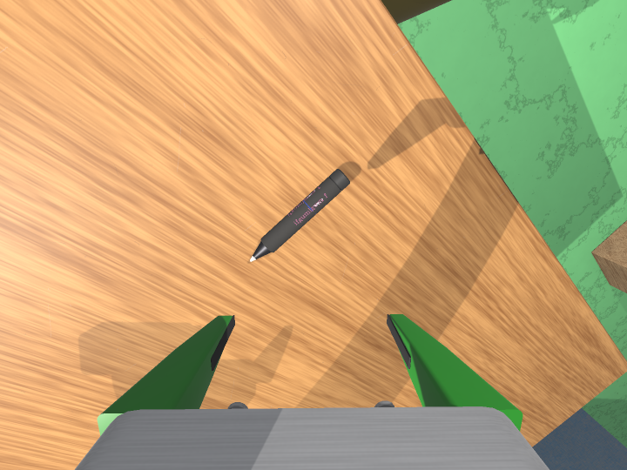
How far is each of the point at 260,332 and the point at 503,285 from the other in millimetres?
279

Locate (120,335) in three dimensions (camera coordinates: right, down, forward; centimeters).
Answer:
(-16.3, 8.5, 25.2)

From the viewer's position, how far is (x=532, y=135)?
3.292ft

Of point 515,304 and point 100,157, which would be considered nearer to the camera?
point 100,157

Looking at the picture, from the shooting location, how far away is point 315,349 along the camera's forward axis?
0.314 m

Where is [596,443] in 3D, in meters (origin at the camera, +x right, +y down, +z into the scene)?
(1.590, 1.174, 1.676)

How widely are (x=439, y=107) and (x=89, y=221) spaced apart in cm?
27.6

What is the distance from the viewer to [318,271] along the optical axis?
0.898 feet

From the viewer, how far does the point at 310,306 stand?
0.289 meters

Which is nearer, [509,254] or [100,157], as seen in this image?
[100,157]

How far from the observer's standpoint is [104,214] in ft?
0.689

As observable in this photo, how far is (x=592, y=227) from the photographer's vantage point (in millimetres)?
1268

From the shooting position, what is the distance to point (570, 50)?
91.2cm

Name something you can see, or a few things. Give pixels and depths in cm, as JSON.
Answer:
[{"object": "marker", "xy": [301, 213], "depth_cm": 23.0}]

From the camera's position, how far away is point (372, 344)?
1.088 ft

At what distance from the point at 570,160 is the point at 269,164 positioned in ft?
4.333

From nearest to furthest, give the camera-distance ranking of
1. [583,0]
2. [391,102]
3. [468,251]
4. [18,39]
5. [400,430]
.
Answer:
[400,430]
[18,39]
[391,102]
[468,251]
[583,0]

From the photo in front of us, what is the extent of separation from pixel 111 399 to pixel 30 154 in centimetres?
22.2
